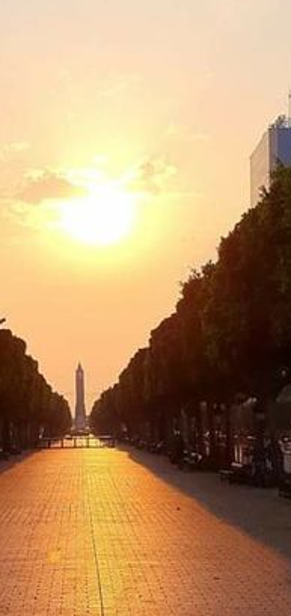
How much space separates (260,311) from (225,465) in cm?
1472

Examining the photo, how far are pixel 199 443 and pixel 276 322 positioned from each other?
29.8m

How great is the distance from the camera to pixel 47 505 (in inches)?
1215

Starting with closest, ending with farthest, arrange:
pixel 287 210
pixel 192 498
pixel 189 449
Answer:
pixel 287 210 < pixel 192 498 < pixel 189 449

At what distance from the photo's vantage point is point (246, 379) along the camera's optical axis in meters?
38.0

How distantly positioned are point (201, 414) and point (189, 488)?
955 inches

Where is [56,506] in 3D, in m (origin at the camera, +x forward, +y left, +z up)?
(30.12, 2.17, -4.85)

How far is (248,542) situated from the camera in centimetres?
1980

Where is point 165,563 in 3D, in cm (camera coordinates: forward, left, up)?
(1695, -27, -351)

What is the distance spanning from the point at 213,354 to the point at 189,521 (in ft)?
44.5

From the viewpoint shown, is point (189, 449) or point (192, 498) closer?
point (192, 498)

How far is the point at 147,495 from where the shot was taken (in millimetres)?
34251

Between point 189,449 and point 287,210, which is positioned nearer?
point 287,210

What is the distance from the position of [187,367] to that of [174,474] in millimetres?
5024

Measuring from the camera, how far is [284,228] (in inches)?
1089

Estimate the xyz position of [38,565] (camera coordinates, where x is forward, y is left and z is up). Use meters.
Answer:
(16.96, 1.48, -3.55)

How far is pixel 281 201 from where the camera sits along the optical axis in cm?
2931

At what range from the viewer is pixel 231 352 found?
117ft

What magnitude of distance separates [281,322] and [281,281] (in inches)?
36.7

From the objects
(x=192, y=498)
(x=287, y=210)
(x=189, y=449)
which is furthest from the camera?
(x=189, y=449)

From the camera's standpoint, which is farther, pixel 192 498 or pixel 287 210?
pixel 192 498

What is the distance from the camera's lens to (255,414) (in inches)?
1475

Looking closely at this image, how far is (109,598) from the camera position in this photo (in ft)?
44.7
